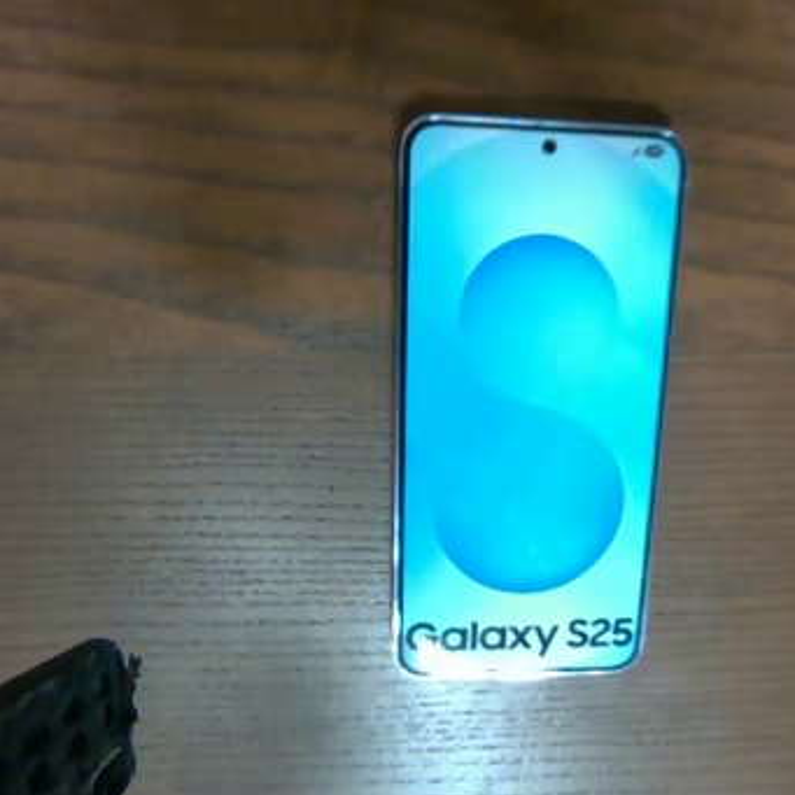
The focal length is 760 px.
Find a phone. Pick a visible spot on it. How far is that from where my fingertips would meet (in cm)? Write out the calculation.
Where the fingertips would meet: pixel (481, 689), depth ≈ 9.5 cm
Phone: pixel (542, 199), depth ≈ 18.1 cm
Forward = object depth − fingertip depth = 18.1 − 9.5 = 8.6 cm
Right of the fingertips ≈ 1.4 cm
Down from the fingertips ≈ -8.7 cm
Straight-line distance = √(forward² + right² + down²) = √(8.6² + 1.4² + (-8.7)²) = 12.3 cm
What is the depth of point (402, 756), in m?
0.223
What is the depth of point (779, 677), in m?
0.238
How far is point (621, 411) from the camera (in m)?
0.197
